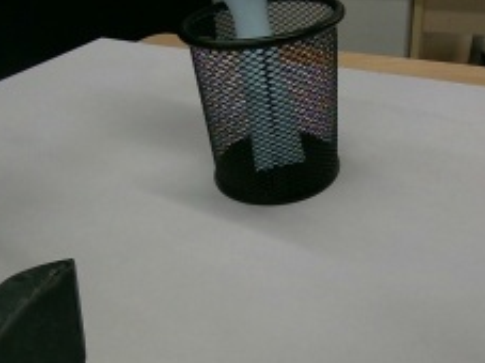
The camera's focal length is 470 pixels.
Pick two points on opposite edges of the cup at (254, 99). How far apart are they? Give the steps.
Physical span ≈ 7.7 cm
Endpoints: (199, 99), (336, 99)
Span in the image = 336 - 199 = 137 px
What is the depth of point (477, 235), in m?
0.238
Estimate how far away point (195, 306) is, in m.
0.226
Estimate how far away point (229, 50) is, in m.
0.222
